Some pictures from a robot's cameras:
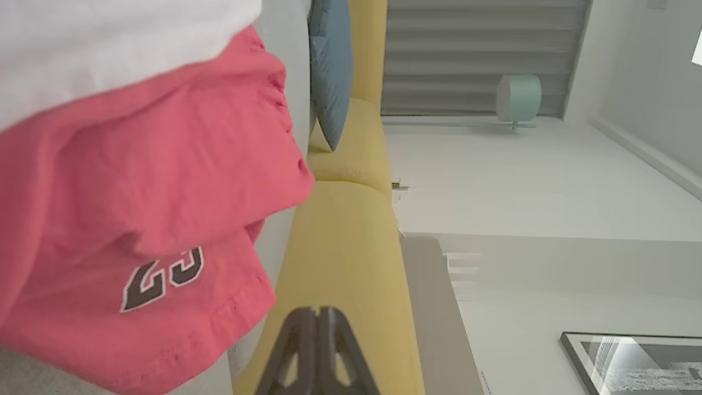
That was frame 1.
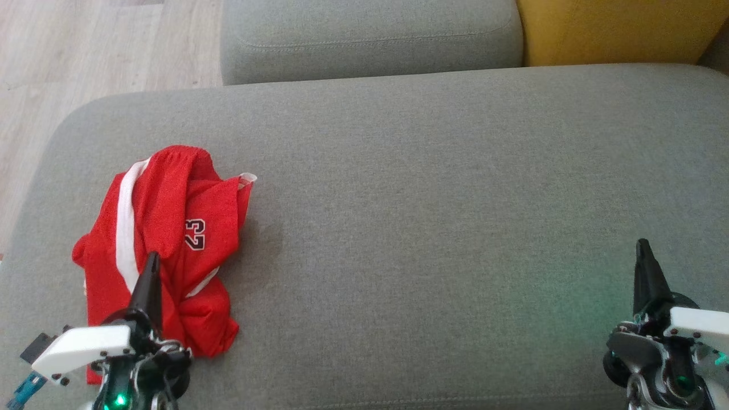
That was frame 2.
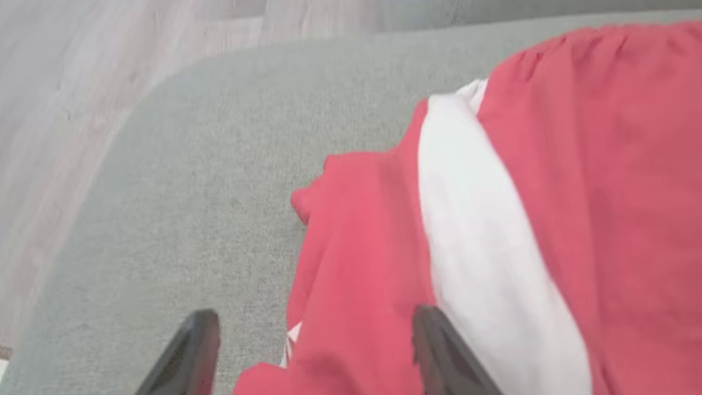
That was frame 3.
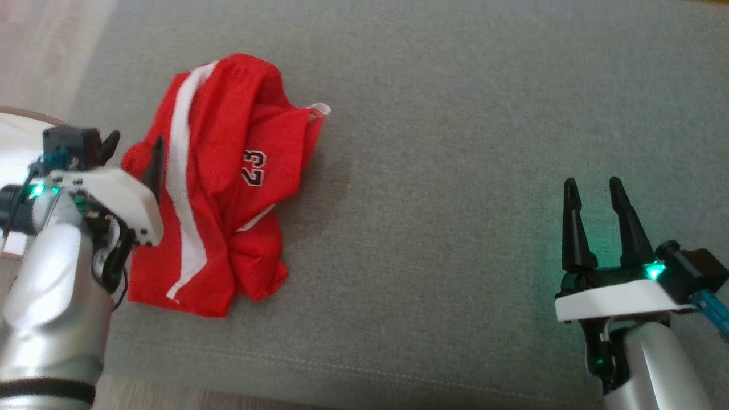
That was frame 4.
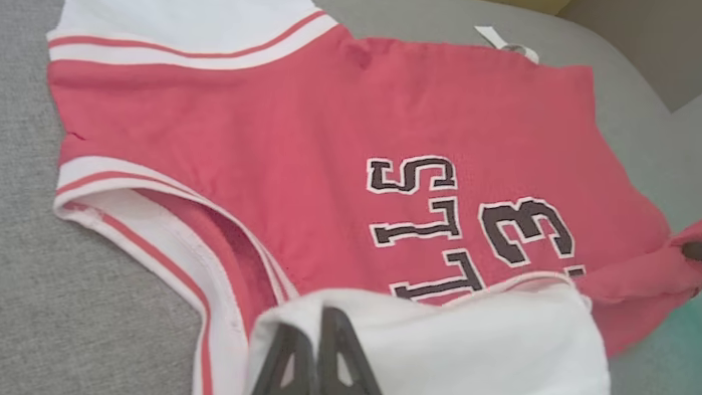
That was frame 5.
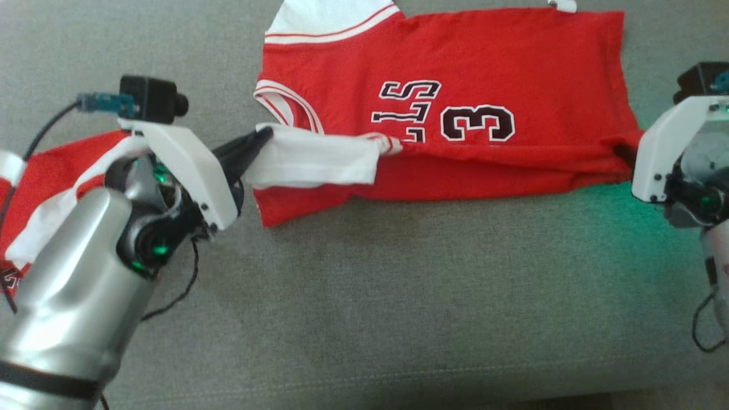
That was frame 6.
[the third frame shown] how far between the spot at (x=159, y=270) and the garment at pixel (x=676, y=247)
20.6 cm.
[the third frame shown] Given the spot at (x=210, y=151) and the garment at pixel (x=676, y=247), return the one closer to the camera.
The garment at pixel (x=676, y=247).
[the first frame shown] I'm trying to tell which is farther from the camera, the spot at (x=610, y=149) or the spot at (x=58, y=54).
The spot at (x=610, y=149).
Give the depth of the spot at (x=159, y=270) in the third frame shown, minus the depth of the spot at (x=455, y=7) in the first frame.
-340.5 cm.
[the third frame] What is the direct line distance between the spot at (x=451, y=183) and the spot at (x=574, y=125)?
3.5 cm.
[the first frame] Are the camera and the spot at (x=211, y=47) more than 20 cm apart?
No.
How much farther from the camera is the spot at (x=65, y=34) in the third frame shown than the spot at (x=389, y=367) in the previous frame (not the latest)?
107.5 cm.
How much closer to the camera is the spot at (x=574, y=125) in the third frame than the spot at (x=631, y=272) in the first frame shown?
206.8 cm.
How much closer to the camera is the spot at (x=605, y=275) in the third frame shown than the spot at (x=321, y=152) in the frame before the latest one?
13.7 cm.
